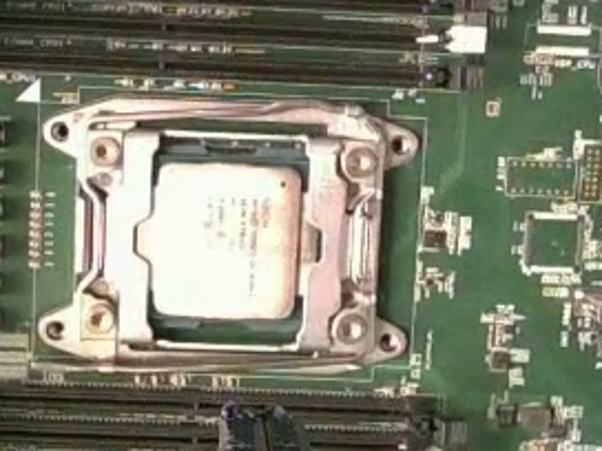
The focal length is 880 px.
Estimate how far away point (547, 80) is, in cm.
24.7
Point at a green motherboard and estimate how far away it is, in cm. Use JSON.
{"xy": [554, 275], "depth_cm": 25.2}
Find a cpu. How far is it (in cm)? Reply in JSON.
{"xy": [218, 237], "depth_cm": 24.1}
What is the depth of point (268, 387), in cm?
25.2
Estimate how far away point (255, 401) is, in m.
0.248
